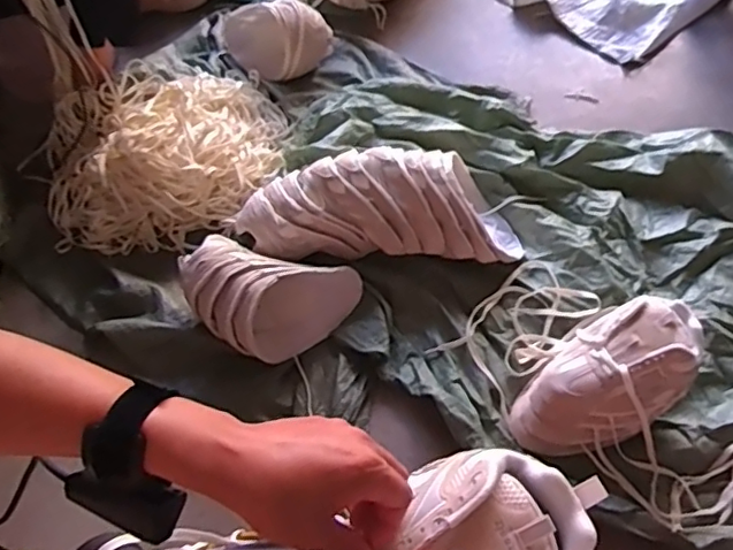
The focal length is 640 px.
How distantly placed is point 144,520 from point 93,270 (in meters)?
0.823

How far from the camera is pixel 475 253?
1086 millimetres

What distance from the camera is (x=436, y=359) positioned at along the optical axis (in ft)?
3.355

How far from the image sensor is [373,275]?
1123mm

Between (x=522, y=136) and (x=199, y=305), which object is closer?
(x=199, y=305)

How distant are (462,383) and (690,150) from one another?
0.590 m

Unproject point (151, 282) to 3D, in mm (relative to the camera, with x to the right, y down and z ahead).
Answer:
(-374, 13, 1120)

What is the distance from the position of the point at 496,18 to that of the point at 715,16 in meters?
0.461

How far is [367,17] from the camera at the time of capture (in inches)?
57.83

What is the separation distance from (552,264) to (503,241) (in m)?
0.094

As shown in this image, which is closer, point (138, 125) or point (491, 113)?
point (138, 125)

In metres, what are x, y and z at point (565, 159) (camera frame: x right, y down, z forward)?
(0.365, -0.212, 1.181)

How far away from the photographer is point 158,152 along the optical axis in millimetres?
1123

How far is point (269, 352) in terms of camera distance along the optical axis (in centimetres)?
103.5

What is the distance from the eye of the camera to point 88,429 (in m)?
0.374

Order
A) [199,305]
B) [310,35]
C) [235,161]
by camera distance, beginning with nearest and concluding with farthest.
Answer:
1. [199,305]
2. [235,161]
3. [310,35]

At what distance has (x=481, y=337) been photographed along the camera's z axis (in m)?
1.035

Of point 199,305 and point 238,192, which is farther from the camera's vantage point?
point 238,192

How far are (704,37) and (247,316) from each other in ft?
3.679

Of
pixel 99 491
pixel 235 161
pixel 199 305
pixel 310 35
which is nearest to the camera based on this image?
pixel 99 491

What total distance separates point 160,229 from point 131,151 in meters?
0.150

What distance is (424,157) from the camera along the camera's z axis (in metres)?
1.067

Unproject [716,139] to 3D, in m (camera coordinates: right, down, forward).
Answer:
(0.621, -0.240, 1.145)
